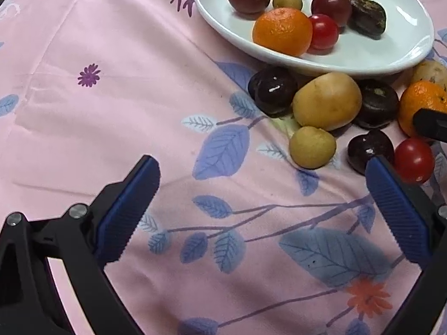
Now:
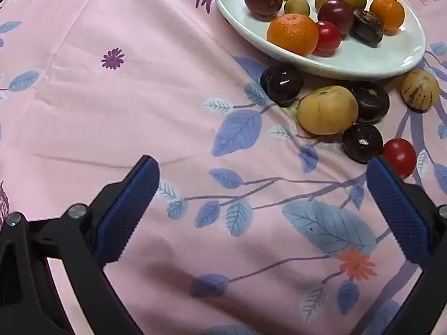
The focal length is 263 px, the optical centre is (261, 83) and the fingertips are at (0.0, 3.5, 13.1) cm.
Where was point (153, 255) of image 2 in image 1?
[136, 292]
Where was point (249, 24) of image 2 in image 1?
[233, 25]
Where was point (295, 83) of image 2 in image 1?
[288, 88]
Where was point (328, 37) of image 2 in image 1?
[324, 31]
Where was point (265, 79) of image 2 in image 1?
[252, 86]
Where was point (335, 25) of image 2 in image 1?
[331, 17]
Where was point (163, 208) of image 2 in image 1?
[145, 242]
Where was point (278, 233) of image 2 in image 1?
[274, 268]
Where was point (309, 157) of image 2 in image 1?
[308, 176]
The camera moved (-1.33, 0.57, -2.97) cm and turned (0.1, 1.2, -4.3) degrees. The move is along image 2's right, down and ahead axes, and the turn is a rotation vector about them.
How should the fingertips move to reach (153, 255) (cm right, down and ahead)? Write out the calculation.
In image 1: (136, 292)
Lens distortion: too large to triangulate
Depth by eye ≈ 12.4 cm
Right of the camera ≈ -6.6 cm
Down from the camera ≈ 10.5 cm
From the fingertips = (right, down, depth) − fingertips = (-6.6, 10.5, 12.4) − (0.0, 3.5, 13.1) = (-6.6, 7.0, -0.7) cm
Would the fingertips close on that exact spot? no
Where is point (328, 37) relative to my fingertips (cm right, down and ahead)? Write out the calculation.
In image 1: (324, 31)
Lens distortion: small
Without the rotation = (324, 31) rotated by (-0.1, -1.2, 4.3) degrees = (322, 36)
Shift in x = 322 − 328 = -6 px, too small to triangulate
Depth by eye ≈ 24.1 cm
Right of the camera ≈ 6.4 cm
Down from the camera ≈ -4.4 cm
From the fingertips = (right, down, depth) − fingertips = (6.4, -4.4, 24.1) − (0.0, 3.5, 13.1) = (6.4, -7.9, 11.0) cm
Would the fingertips close on that exact spot? no
